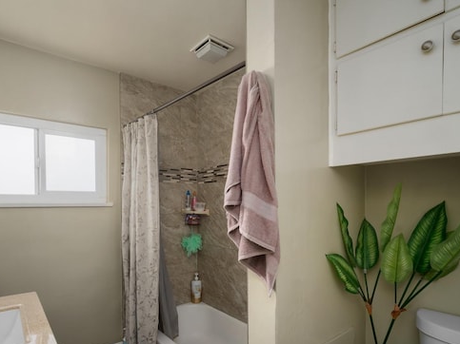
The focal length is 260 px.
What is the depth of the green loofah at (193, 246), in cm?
252.5
